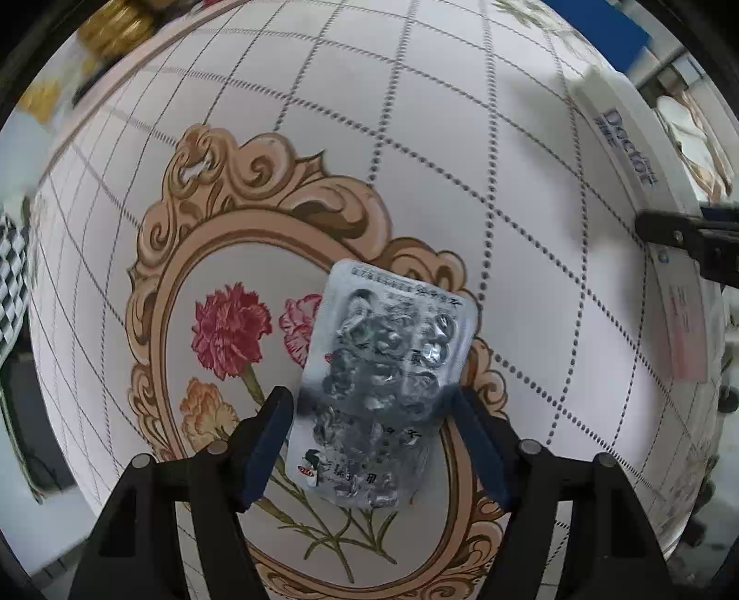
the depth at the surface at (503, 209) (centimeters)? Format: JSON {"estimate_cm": 15.4}
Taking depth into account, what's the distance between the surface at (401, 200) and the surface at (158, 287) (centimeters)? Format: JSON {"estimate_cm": 16.7}
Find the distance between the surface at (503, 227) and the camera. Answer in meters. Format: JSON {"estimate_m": 0.153}
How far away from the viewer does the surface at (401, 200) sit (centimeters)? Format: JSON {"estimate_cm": 15.4}
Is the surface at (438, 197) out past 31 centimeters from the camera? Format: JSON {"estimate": false}
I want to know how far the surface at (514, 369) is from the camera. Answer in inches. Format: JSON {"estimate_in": 5.8}
